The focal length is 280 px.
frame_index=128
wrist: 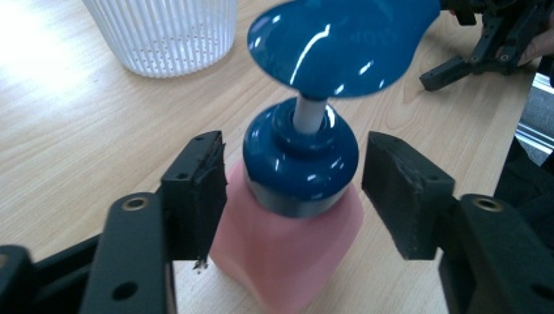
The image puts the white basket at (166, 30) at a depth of 24 centimeters.
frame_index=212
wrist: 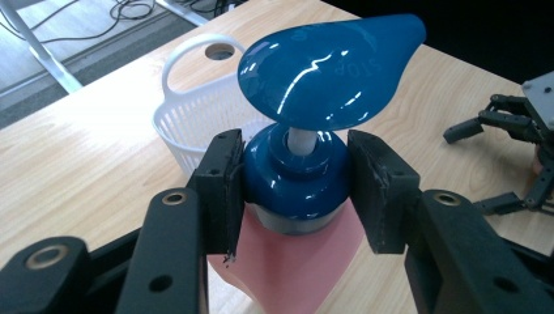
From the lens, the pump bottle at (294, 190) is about 8 centimeters away.
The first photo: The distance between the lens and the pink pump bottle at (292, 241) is 12 centimeters.
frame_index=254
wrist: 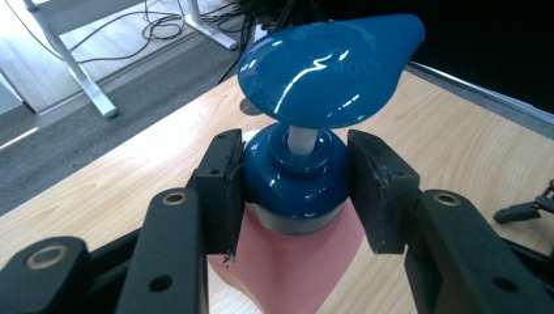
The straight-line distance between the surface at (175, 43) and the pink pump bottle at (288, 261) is 186 centimeters.
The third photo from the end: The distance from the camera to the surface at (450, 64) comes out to 27 centimeters.
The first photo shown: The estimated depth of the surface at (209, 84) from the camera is 28 centimeters.
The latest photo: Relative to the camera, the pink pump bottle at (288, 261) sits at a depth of 10 centimeters.
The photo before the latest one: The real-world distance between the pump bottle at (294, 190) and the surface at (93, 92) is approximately 44 centimeters.
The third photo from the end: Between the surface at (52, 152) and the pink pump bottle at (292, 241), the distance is 22 centimeters.
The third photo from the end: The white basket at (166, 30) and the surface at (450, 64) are 26 centimeters apart.
